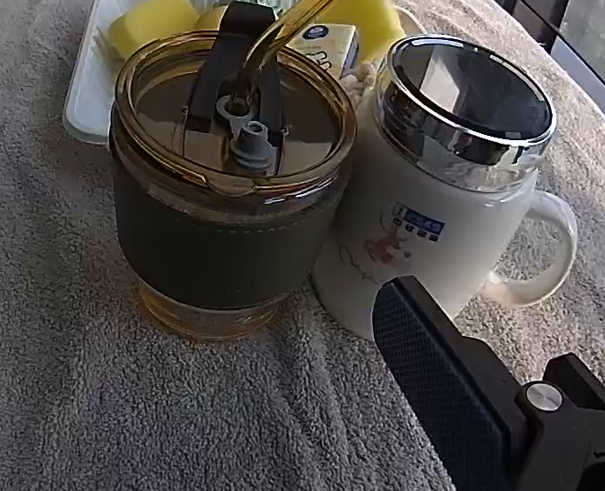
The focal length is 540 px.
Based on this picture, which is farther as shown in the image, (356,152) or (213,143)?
(356,152)

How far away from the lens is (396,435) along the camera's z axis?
0.23 m

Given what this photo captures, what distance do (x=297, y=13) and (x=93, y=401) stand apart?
0.17m

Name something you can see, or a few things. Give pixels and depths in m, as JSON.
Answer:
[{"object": "small carton", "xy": [324, 46], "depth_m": 0.342}, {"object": "straw", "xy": [288, 25], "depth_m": 0.159}, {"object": "white lidded mug", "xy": [442, 198], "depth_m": 0.191}, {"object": "white tray", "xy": [82, 94], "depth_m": 0.287}, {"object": "grey towel", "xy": [154, 486], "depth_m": 0.192}]

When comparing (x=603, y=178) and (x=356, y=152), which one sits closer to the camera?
(x=356, y=152)

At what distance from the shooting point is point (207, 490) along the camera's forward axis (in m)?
0.20

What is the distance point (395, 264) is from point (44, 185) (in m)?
0.19

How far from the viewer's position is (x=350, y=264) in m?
0.23

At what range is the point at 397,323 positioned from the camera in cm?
10.8

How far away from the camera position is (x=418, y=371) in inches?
3.86

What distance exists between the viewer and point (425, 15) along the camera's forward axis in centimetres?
51.7

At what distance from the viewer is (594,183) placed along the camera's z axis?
378 millimetres

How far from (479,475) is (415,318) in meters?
0.03

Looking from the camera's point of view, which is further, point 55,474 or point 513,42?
point 513,42

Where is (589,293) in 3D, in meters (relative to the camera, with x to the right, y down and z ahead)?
(0.181, 0.039, 0.302)

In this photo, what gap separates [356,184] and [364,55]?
18.8cm

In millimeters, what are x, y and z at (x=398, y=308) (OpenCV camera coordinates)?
(20, 13, 107)

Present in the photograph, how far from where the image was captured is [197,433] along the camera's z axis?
21.1 cm
